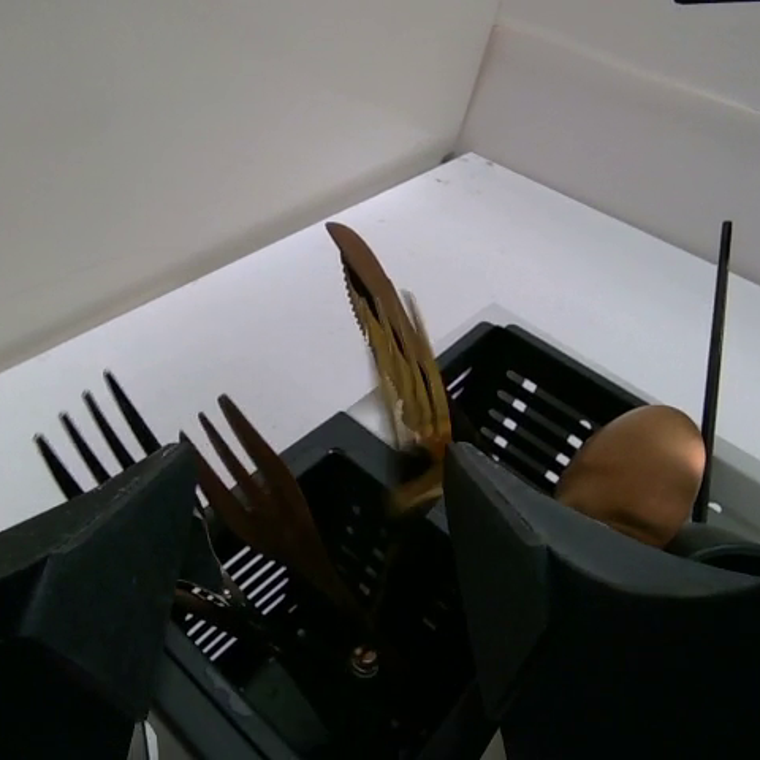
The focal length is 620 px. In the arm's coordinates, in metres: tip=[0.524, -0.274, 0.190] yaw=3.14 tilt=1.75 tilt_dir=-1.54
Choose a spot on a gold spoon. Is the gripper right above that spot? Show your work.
Gold spoon: pixel (635, 475)
Where the gripper would land: (261, 729)
Error right in the image ~ 0.083 m
Error up in the image ~ 0.002 m
Image right, in the arm's axes = (cos(yaw), sin(yaw)) = (cos(3.14), sin(3.14)) = (-1.000, 0.002)
Image up, in the arm's axes = (-sin(yaw), cos(yaw)) = (-0.002, -1.000)
Move = error right * image right + error up * image up = 0.083 * (-1.000, 0.002) + 0.002 * (-0.002, -1.000) = (-0.083, -0.002) m
New position = tip + move = (0.524, -0.274) + (-0.083, -0.002) = (0.441, -0.276) m
Length of the move = sqrt((-0.083)**2 + (-0.002)**2) = 0.083 m
Lined up (within 0.02 m)? 0.083 >= 0.02, so no
